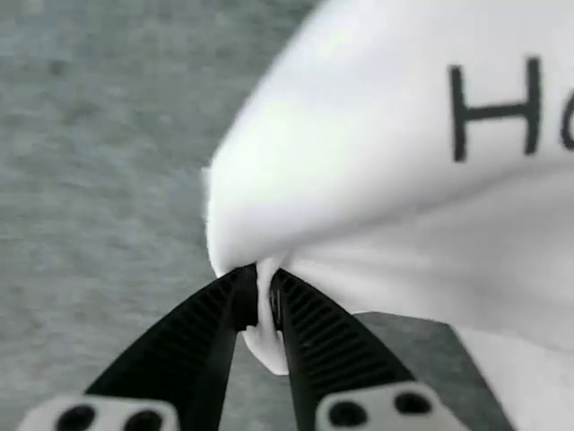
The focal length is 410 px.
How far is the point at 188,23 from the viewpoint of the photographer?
0.12 metres

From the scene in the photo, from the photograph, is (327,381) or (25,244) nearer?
(327,381)

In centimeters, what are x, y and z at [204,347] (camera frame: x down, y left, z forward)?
(3.1, 1.6, 9.2)

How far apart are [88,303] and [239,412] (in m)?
0.07

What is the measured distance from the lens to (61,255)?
143 mm

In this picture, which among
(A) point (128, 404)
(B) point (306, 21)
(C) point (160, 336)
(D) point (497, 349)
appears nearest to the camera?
(A) point (128, 404)

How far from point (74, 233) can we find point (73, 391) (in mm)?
65

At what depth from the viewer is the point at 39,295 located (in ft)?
0.48

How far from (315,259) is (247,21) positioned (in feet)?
0.26

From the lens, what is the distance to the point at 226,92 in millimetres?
129

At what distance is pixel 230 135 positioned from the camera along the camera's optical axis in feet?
0.43

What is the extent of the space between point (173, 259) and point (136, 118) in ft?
0.16

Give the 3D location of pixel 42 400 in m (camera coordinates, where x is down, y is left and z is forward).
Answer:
(0.075, 0.092, 0.160)

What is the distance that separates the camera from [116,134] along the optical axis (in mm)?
133

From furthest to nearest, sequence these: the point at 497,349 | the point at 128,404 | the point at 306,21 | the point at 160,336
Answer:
the point at 497,349
the point at 306,21
the point at 160,336
the point at 128,404

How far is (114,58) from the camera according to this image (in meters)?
0.13

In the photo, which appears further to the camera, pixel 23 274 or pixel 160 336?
pixel 23 274

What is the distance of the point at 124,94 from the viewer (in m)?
0.13

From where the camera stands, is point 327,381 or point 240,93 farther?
point 240,93

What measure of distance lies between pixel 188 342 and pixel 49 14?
0.11m

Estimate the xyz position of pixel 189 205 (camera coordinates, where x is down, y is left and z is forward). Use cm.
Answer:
(-0.2, 2.9, 13.9)

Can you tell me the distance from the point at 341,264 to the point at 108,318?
0.09 meters

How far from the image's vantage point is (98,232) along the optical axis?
141 mm
